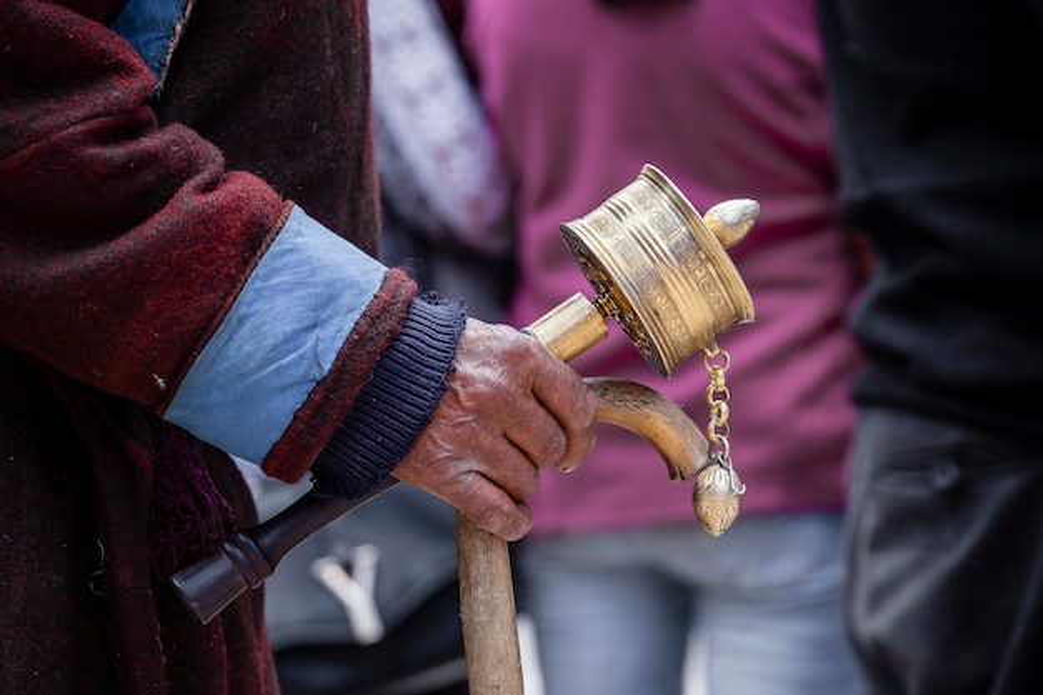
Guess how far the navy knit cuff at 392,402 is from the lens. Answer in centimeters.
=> 95.4cm
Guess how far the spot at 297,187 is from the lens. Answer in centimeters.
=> 103.7cm
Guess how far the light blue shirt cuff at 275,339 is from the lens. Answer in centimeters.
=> 94.3cm
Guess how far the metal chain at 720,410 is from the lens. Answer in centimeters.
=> 104.2cm
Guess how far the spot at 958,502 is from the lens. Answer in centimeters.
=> 136.3cm
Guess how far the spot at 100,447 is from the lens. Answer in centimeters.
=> 98.5cm
